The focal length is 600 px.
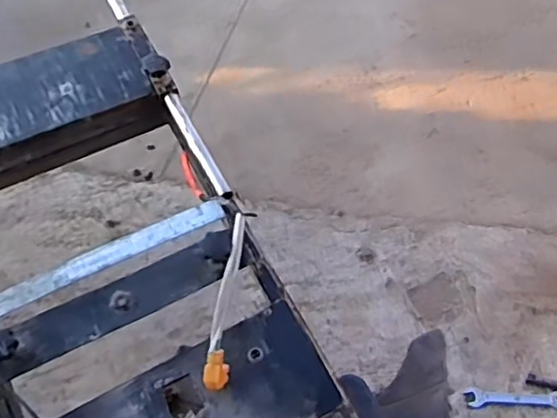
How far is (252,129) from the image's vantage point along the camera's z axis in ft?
4.30

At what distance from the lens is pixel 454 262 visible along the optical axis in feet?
3.24

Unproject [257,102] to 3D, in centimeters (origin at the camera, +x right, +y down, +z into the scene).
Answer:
(-4.0, -22.9, 134.3)

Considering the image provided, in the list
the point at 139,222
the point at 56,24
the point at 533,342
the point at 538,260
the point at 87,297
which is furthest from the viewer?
the point at 56,24

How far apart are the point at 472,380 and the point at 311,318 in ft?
0.91

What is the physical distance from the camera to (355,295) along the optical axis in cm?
100.2

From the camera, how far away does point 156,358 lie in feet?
3.25

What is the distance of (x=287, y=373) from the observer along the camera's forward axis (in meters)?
0.77

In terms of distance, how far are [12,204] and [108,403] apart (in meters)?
0.61

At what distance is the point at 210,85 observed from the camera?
4.688 feet

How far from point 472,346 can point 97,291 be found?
1.779ft

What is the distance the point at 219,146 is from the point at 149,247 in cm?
54.3

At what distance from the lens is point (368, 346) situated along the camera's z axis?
37.32 inches

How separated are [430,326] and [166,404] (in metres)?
0.42

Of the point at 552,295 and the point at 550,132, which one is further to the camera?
the point at 550,132

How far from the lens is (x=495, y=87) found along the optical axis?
1348 mm

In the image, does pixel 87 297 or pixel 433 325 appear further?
pixel 433 325

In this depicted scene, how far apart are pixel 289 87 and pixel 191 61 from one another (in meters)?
0.51

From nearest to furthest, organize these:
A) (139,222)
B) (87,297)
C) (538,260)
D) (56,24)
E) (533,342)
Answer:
(87,297) → (533,342) → (538,260) → (139,222) → (56,24)

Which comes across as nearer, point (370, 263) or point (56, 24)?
point (370, 263)

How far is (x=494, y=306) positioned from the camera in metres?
0.94

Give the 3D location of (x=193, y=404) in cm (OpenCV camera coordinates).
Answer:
(-10.1, 23.8, 74.7)

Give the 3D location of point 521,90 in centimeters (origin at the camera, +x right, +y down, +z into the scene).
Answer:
(55.3, -27.3, 132.6)
